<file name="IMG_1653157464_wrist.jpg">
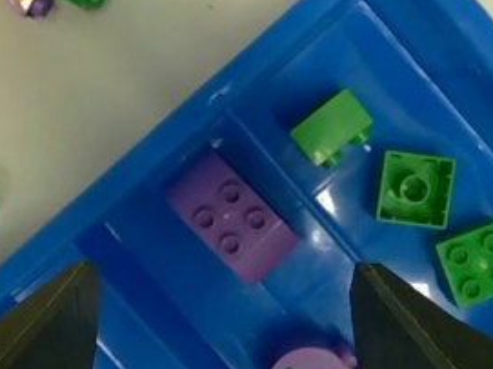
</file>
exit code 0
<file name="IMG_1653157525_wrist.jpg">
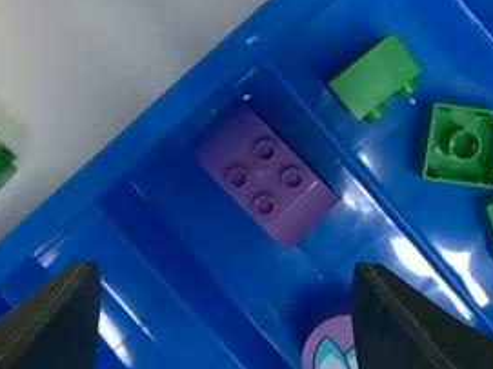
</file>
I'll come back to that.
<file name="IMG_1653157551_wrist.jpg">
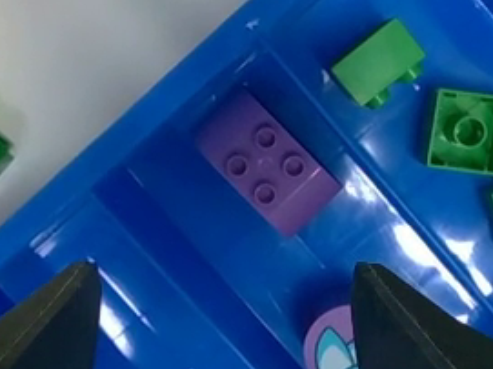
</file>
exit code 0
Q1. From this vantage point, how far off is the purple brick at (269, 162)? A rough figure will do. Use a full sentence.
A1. Along the camera's viewing axis, the purple brick at (269, 162) is 29 cm out.

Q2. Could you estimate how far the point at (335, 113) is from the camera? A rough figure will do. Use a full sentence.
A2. The point at (335, 113) has a depth from the camera of 30 cm.

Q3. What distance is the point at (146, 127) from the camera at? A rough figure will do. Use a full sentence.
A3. The depth at the point at (146, 127) is 23 cm.

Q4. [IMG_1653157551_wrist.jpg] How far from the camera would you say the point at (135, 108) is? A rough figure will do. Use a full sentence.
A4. The point at (135, 108) is at a depth of 23 cm.

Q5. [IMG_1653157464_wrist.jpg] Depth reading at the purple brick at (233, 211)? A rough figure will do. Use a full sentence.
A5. Seen from the camera, the purple brick at (233, 211) lies at a depth of 32 cm.

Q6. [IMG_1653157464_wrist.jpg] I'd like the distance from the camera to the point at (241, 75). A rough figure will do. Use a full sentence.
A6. Seen from the camera, the point at (241, 75) lies at a depth of 26 cm.

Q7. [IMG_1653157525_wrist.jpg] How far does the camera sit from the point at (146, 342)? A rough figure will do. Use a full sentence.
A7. In camera coordinates, the point at (146, 342) has a depth of 33 cm.

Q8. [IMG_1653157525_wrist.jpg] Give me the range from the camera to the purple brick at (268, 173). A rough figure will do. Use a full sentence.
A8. The depth of the purple brick at (268, 173) is 30 cm.

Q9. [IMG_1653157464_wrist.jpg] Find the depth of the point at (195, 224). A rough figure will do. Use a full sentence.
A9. The depth of the point at (195, 224) is 32 cm.

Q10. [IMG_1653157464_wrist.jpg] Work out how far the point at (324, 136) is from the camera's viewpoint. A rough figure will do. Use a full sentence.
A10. The camera is separated from the point at (324, 136) by 31 cm.

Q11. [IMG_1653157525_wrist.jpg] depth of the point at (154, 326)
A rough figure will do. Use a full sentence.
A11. The point at (154, 326) appears at a camera distance of 33 cm.

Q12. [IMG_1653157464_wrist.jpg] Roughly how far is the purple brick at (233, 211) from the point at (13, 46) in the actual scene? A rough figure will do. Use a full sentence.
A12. The Euclidean distance from the purple brick at (233, 211) to the point at (13, 46) measures 13 cm.

